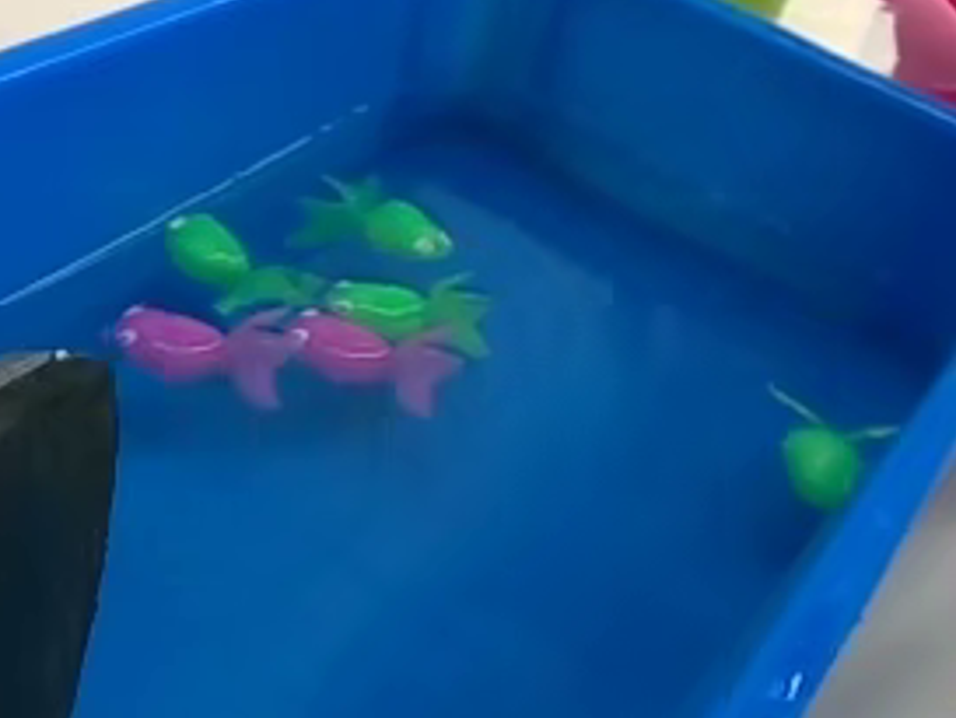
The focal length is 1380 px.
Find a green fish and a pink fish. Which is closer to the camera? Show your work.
Green fish: at (372, 218), depth ≈ 36.7 cm
Pink fish: at (162, 341), depth ≈ 29.8 cm
Comparison: 29.8 < 36.7
Answer: pink fish
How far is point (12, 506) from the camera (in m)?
0.075
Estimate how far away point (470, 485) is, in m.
0.303
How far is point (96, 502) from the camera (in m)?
0.095
